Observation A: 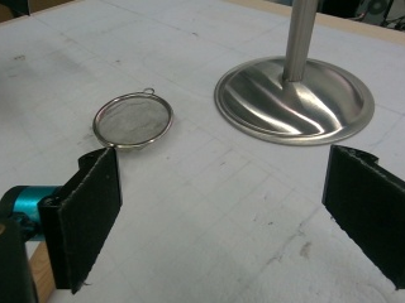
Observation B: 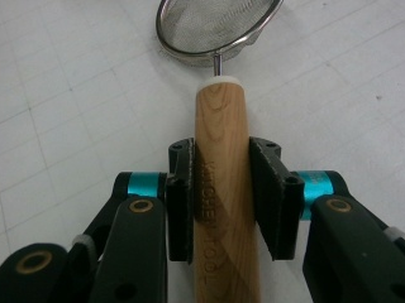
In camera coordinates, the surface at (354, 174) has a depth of 113 millimeters.
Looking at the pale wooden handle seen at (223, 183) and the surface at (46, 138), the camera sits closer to the pale wooden handle seen at (223, 183).
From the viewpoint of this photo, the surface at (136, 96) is 140 millimeters away.
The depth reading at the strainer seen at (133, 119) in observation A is 264 millimeters.
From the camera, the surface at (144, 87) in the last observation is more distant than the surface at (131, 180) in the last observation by 64 millimeters.
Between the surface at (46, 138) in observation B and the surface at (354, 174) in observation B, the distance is 142 millimeters.
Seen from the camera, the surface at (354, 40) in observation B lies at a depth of 142 millimeters.
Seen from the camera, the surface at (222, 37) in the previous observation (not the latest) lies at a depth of 379 millimeters.
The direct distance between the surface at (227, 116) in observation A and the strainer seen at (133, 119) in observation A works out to 90 millimeters.
